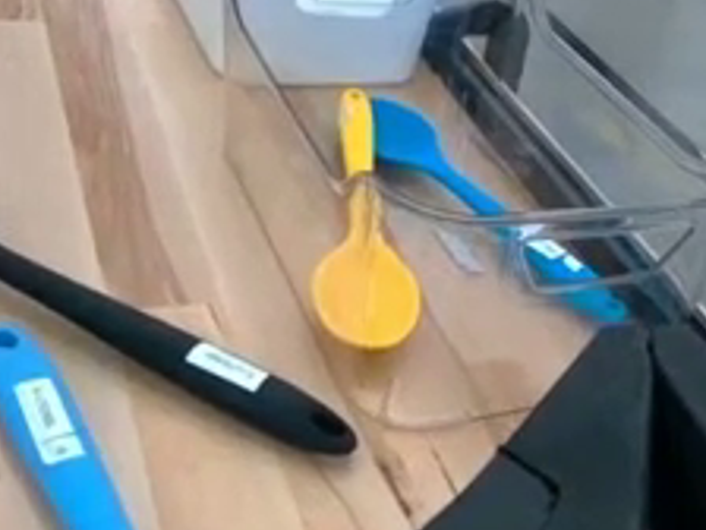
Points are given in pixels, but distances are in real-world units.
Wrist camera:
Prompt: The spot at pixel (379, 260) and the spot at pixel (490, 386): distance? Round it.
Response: Estimated: 3in.

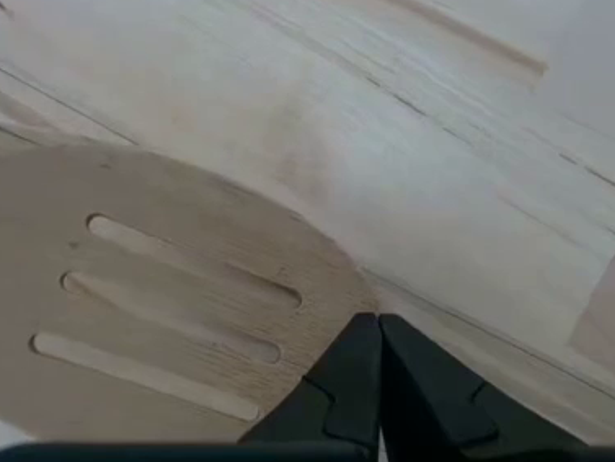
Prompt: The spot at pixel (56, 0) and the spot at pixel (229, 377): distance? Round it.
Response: Estimated: 4in.

